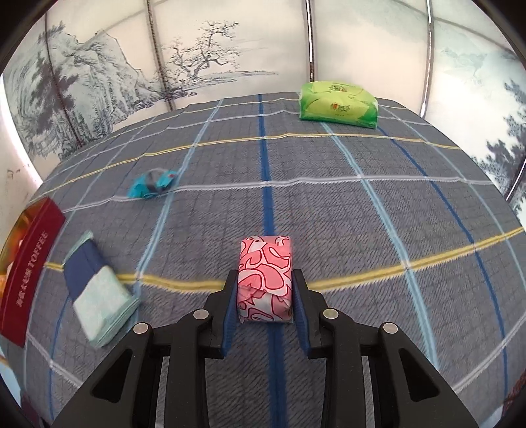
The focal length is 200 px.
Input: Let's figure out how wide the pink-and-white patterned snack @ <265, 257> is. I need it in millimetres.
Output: 29
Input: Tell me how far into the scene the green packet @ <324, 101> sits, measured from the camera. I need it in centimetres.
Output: 27.3
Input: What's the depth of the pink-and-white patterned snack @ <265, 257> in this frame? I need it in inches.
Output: 4.6
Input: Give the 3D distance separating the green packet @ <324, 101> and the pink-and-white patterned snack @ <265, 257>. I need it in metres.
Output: 0.282
